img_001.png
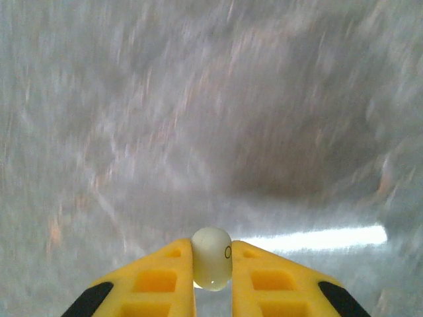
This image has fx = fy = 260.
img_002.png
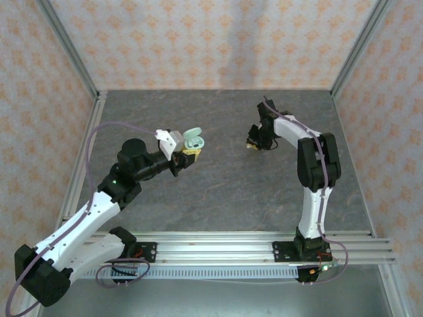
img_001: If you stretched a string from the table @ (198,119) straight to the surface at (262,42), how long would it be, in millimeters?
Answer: 38mm
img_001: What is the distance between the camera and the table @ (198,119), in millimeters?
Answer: 106mm
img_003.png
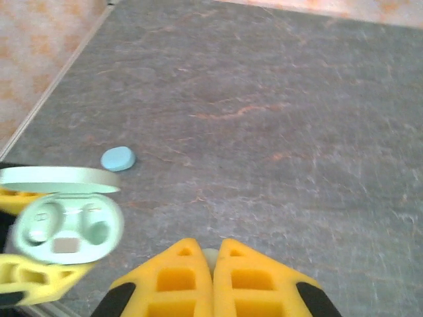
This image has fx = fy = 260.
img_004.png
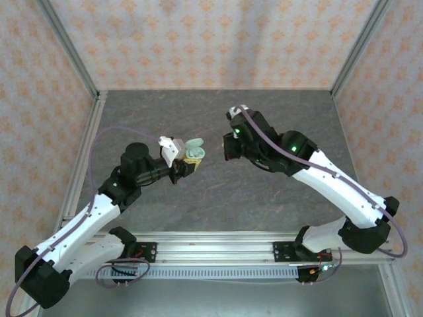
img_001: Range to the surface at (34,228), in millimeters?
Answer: 185mm
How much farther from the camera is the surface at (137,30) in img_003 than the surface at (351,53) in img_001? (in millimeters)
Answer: 558mm
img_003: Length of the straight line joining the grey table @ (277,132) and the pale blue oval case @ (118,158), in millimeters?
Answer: 292mm
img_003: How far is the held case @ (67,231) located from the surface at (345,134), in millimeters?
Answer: 428mm
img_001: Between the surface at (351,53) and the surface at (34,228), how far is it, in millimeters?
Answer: 219mm
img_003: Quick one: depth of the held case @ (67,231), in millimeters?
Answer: 149mm
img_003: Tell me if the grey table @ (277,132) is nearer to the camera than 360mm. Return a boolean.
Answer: false
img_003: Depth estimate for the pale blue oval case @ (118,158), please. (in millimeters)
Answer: 472mm
